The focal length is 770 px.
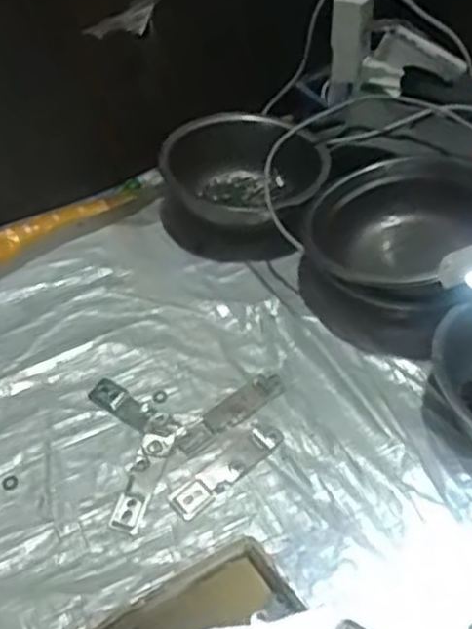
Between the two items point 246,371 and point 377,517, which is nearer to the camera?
point 377,517

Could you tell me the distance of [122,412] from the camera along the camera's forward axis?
1.822 feet

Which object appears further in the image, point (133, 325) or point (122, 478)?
point (133, 325)

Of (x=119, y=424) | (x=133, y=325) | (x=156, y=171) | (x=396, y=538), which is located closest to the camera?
(x=396, y=538)

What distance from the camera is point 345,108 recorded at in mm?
694

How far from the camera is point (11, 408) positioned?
0.557 m

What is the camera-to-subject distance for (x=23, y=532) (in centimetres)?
49.2

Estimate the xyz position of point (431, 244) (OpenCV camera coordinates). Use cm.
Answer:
(17.0, -6.1, 66.4)

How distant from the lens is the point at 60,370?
58.0 cm

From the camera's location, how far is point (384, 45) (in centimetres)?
79.0

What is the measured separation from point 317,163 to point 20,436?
1.136 feet

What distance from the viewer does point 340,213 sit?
0.651 metres

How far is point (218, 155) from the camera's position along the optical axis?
2.376ft

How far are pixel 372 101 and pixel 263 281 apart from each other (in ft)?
0.661

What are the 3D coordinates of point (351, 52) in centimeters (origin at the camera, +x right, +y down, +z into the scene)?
(11.3, -25.7, 74.1)

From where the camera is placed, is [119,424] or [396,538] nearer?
[396,538]

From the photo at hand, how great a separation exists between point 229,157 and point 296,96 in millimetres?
115

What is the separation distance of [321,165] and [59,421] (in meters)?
0.316

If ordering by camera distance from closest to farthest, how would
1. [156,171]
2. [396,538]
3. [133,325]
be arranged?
[396,538] < [133,325] < [156,171]

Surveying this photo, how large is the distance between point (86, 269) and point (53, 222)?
0.056 metres

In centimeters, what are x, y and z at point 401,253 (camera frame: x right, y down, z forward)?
(14.3, -5.3, 66.2)

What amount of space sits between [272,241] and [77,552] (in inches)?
12.01

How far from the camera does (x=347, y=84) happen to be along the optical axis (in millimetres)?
741
